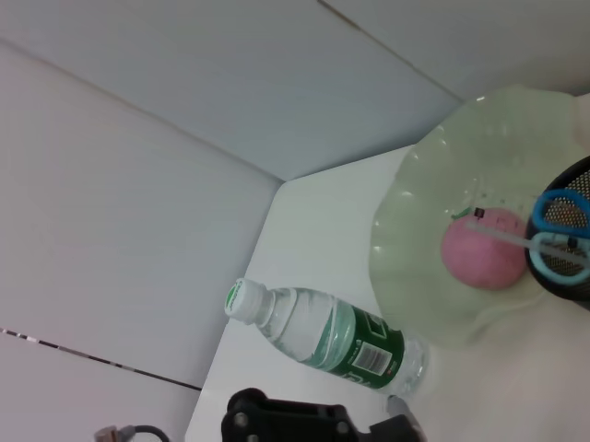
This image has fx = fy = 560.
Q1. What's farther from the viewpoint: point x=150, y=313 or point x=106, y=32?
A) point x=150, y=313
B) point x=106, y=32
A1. A) point x=150, y=313

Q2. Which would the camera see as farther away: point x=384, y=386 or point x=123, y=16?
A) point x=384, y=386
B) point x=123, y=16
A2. B) point x=123, y=16

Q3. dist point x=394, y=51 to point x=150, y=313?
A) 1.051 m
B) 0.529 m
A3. B) 0.529 m

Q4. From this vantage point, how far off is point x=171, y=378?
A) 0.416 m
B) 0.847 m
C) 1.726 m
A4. B) 0.847 m

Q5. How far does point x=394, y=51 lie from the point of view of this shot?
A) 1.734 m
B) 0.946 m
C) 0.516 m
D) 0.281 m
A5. C) 0.516 m

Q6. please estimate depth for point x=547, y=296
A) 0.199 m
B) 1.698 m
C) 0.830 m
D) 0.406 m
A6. D) 0.406 m

